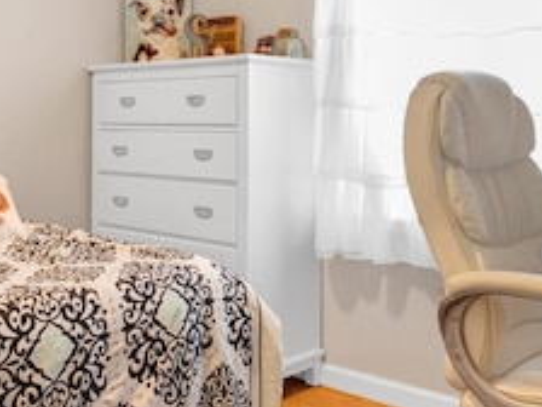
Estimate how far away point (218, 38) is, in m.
3.605
